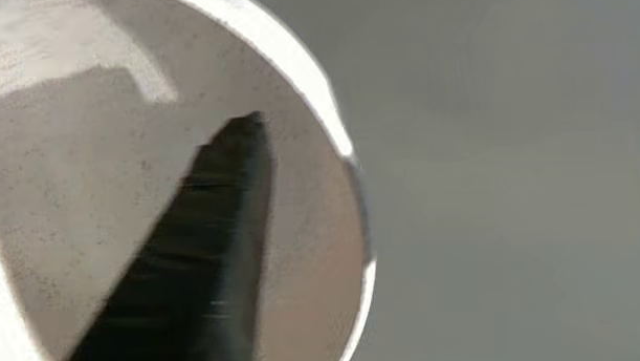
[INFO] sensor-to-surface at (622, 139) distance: 8.9 inches
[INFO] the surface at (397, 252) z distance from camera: 11.8 inches
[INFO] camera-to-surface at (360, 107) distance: 10.8 inches
